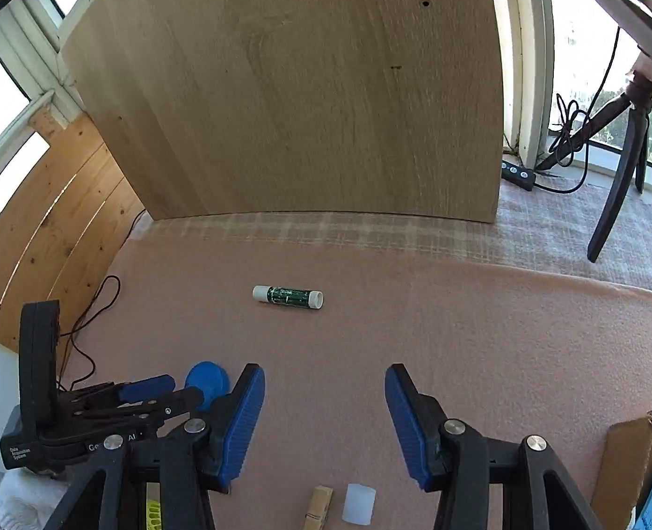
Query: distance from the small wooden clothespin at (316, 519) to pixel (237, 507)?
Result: 0.071 meters
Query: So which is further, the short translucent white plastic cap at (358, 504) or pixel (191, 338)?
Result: Pixel (191, 338)
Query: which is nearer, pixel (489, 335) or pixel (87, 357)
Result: Pixel (489, 335)
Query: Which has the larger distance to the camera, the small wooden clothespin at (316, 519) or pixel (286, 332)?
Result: Pixel (286, 332)
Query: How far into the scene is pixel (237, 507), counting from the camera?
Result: 0.166 meters
